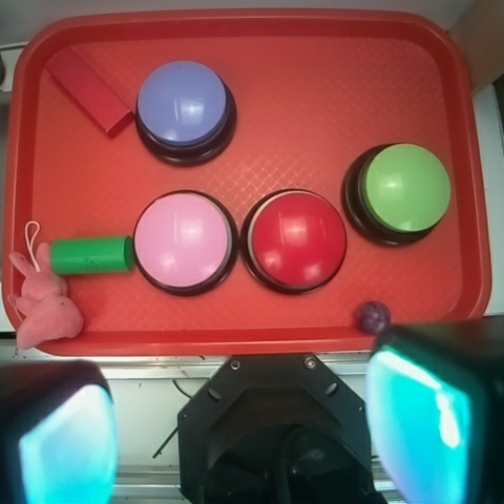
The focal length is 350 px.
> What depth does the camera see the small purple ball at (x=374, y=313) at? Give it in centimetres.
about 28.1 centimetres
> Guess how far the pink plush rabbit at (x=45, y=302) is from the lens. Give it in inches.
about 9.9 inches
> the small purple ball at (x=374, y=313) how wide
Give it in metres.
about 0.029 metres
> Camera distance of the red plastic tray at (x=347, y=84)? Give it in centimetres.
about 30.9 centimetres
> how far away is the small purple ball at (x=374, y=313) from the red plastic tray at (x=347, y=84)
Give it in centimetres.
about 20.5 centimetres
